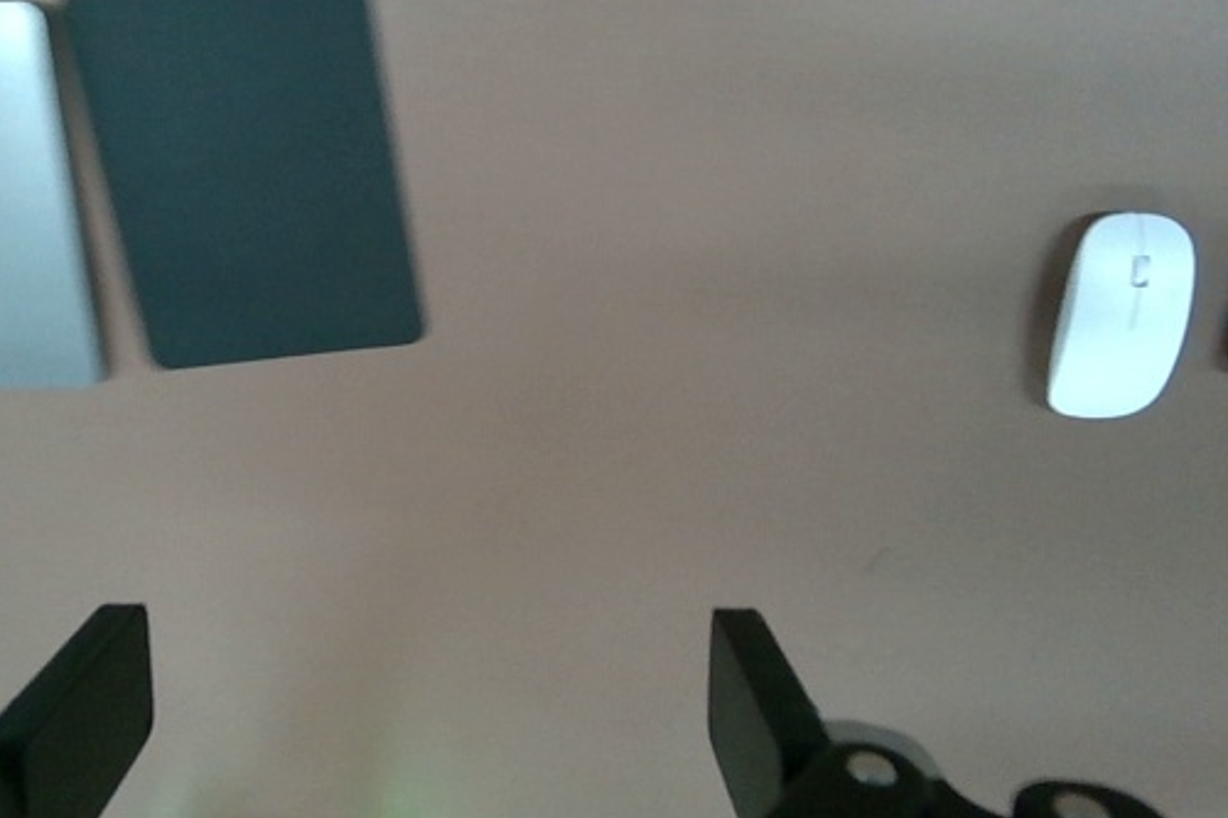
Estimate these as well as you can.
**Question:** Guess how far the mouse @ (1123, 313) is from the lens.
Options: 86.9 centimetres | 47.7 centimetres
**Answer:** 47.7 centimetres

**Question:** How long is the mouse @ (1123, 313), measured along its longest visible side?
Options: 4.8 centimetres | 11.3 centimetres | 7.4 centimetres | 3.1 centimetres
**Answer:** 11.3 centimetres

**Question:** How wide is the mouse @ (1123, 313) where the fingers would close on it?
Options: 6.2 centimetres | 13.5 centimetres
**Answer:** 6.2 centimetres

